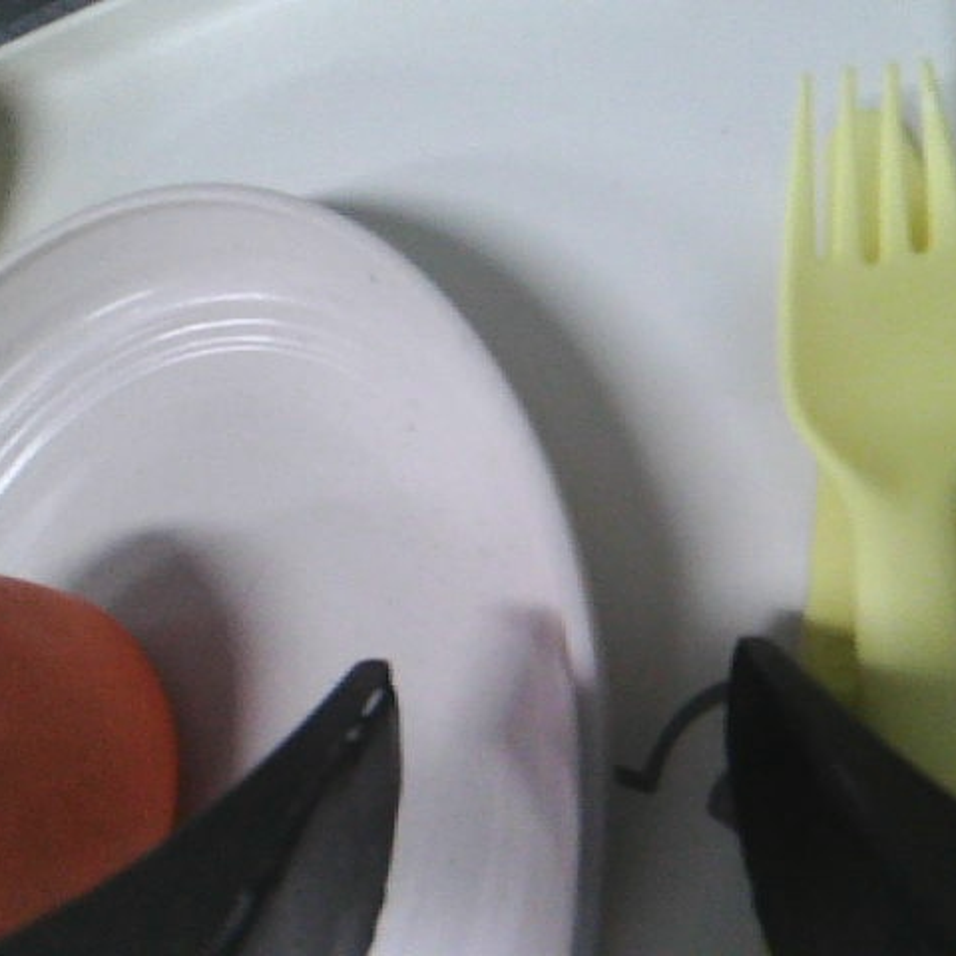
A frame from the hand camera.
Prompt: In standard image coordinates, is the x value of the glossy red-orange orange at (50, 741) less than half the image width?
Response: Yes

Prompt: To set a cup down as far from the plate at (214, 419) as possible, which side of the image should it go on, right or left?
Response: Right

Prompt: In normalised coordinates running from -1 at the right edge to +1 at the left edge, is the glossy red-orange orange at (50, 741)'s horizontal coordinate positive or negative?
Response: Positive

